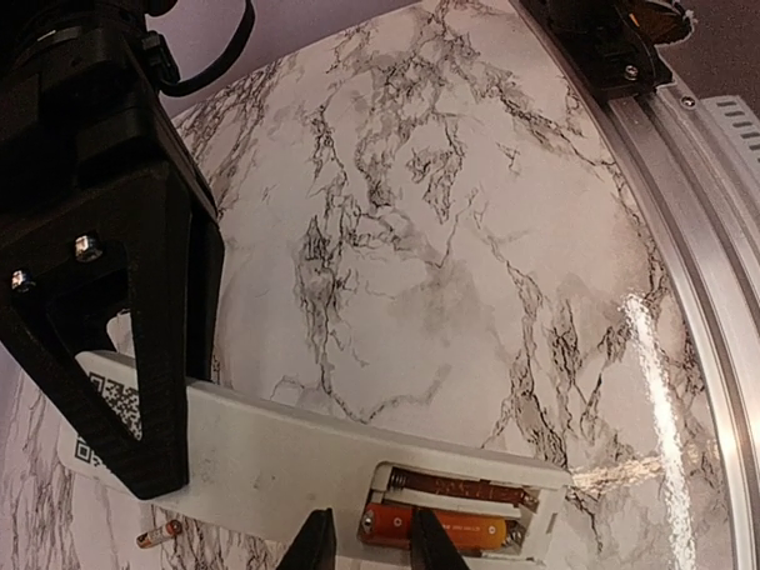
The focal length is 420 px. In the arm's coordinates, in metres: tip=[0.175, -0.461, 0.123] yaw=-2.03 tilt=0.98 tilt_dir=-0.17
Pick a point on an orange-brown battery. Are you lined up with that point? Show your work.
Orange-brown battery: at (386, 524)
Where the gripper would land if lowered straight down: (379, 527)
Error right in the picture ≈ 0.001 m
Error up in the picture ≈ 0.000 m
Picture right, in the arm's axes = (cos(yaw), sin(yaw)) = (cos(-2.03), sin(-2.03)) = (-0.443, -0.896)
Picture up, in the arm's axes = (-sin(yaw), cos(yaw)) = (0.896, -0.443)
Move = error right * picture right + error up * picture up = 0.001 * (-0.443, -0.896) + 0.000 * (0.896, -0.443) = (0.000, -0.001) m
Goal = tip + move = (0.175, -0.461) + (0.000, -0.001) = (0.175, -0.462) m
Distance to move = sqrt(0.000^2 + (-0.001)^2) = 0.001 m
Lined up (within 0.02 m)? 0.001 < 0.02, so yes
